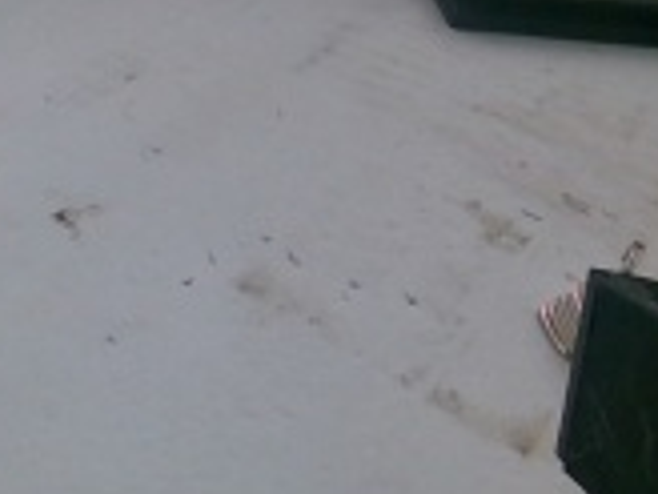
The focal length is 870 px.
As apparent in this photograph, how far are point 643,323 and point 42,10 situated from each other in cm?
25.9

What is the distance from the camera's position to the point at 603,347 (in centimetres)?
10.6

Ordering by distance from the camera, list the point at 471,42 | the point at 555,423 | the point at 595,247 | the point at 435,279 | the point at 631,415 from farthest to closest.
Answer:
the point at 471,42
the point at 595,247
the point at 435,279
the point at 555,423
the point at 631,415

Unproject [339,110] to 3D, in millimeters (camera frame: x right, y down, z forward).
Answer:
(2, -43, 286)

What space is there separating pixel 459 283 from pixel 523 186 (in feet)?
0.182

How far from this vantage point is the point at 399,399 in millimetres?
192

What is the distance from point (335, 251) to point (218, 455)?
75 mm

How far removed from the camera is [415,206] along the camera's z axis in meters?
0.251

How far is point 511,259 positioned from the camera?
0.794ft

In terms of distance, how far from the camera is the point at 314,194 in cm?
24.6

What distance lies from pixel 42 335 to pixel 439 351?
9.0cm

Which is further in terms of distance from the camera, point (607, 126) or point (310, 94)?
point (607, 126)

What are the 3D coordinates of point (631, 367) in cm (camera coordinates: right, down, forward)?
(3.2, 1.3, 10.1)

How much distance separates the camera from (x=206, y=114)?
267mm

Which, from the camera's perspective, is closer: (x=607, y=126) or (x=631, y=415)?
(x=631, y=415)

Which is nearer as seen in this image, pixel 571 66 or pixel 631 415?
pixel 631 415

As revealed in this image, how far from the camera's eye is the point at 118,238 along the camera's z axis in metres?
0.213

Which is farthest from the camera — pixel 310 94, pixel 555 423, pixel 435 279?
pixel 310 94

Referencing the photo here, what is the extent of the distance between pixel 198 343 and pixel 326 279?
4.1 centimetres

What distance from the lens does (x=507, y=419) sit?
0.641ft

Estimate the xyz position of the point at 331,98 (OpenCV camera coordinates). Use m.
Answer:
(-0.001, -0.047, 0.291)

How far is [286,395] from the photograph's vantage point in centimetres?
18.5

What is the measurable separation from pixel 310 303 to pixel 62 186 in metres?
0.074
